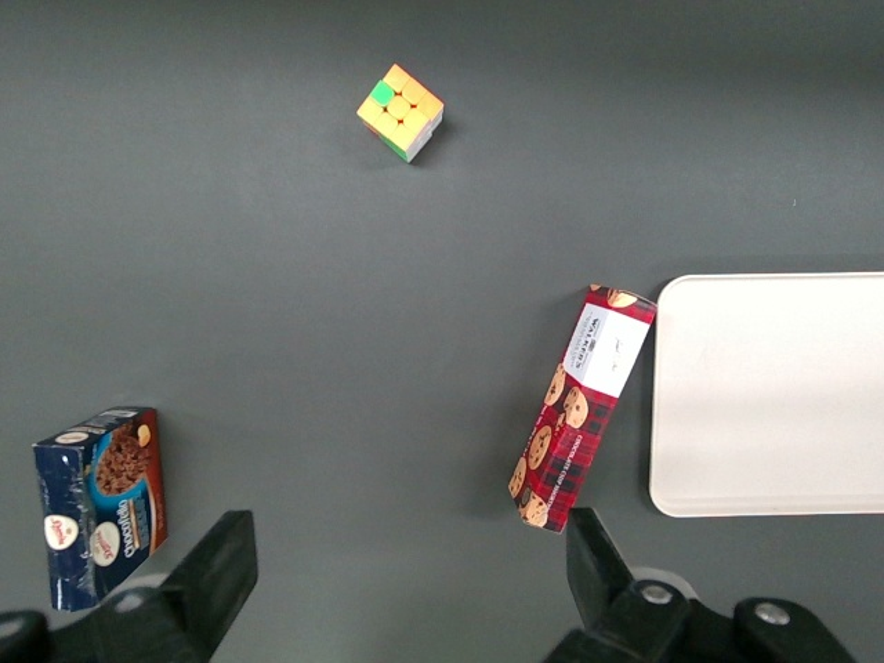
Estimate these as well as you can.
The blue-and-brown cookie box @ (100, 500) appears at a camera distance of 49.4 cm.
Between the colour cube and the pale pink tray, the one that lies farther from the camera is the pale pink tray.
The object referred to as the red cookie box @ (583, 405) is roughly 23.0 cm long.
